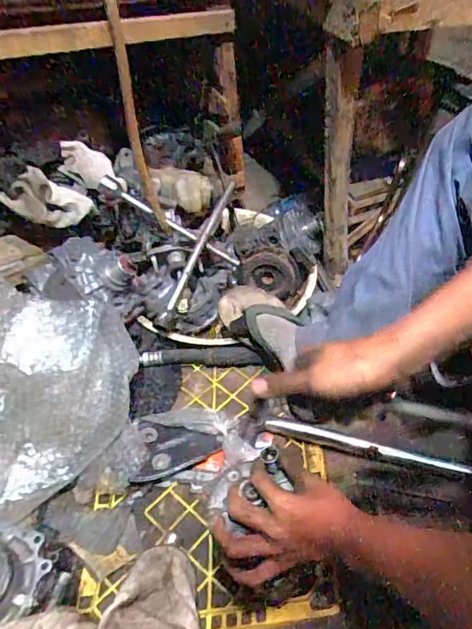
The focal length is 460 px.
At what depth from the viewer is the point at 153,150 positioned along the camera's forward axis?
3.291ft

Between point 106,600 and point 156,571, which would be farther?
point 106,600

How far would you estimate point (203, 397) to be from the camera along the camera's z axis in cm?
77.9

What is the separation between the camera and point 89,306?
675 mm

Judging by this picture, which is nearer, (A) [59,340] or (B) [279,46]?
(A) [59,340]

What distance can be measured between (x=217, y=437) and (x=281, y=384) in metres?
0.349

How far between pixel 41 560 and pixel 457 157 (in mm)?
662

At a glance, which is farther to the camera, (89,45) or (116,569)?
(89,45)

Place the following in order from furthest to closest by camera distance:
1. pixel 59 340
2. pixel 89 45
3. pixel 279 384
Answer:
pixel 89 45 > pixel 59 340 > pixel 279 384

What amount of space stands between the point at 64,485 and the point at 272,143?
77.5 cm

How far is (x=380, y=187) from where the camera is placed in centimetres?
86.4

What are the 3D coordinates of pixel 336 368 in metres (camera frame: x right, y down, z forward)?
(0.086, 0.046, 0.369)

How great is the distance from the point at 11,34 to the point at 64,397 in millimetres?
495

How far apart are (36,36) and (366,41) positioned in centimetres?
45.7

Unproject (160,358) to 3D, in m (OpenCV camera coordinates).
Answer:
(-0.118, 0.076, 0.812)

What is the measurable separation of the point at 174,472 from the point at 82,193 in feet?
1.626

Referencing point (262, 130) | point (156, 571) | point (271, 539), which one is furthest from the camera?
point (262, 130)

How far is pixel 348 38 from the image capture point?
0.576m

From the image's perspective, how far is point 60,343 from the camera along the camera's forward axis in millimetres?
669

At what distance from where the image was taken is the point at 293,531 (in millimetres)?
447

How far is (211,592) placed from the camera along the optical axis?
0.576 meters

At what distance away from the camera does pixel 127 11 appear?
2.567ft

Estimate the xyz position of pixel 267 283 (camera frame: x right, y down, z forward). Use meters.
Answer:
(0.066, -0.055, 0.863)
